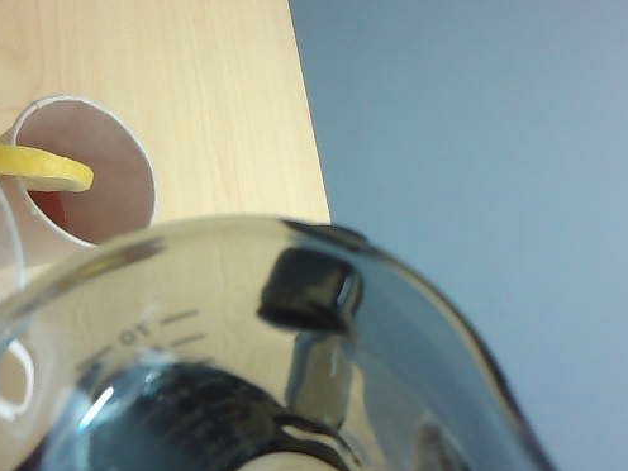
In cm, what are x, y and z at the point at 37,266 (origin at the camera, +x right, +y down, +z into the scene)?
(-13.3, 1.5, 28.1)

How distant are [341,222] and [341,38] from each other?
8.90 inches

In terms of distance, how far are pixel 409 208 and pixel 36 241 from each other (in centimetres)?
44.8

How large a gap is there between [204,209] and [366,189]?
0.791 feet

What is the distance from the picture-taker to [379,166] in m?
0.656

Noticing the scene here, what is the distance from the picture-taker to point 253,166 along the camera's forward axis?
55.9 centimetres

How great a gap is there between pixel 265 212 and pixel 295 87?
21.0 centimetres

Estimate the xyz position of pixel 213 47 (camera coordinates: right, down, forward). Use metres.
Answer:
(-0.098, -0.183, 0.558)

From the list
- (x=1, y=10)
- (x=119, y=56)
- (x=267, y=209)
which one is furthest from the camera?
(x=267, y=209)

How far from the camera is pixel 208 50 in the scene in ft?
1.803

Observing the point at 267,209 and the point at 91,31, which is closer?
the point at 91,31

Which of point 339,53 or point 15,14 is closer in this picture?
point 15,14

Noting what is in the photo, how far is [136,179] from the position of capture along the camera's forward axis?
296 mm

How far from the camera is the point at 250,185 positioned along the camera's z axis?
54.3 centimetres

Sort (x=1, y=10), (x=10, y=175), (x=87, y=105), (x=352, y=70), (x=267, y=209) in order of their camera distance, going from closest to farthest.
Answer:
(x=10, y=175), (x=87, y=105), (x=1, y=10), (x=267, y=209), (x=352, y=70)

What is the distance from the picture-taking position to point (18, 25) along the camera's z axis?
1.201 ft

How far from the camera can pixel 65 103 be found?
0.261m

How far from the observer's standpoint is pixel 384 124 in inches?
25.89

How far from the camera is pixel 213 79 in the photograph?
0.541 meters

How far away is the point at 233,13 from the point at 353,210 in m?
0.253

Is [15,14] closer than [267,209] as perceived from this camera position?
Yes

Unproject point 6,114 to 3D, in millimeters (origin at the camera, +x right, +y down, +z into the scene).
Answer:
(-180, -71, 342)

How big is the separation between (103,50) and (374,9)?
36.4 cm
